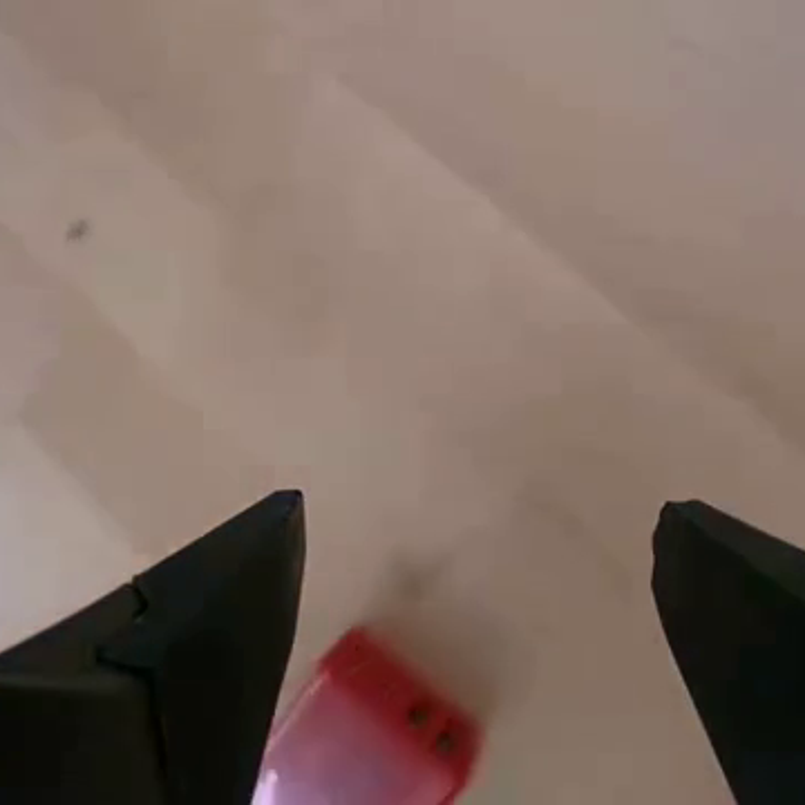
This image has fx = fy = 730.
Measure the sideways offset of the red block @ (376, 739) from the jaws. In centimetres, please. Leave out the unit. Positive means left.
1.9
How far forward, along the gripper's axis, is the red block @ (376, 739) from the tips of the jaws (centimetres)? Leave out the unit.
3.4
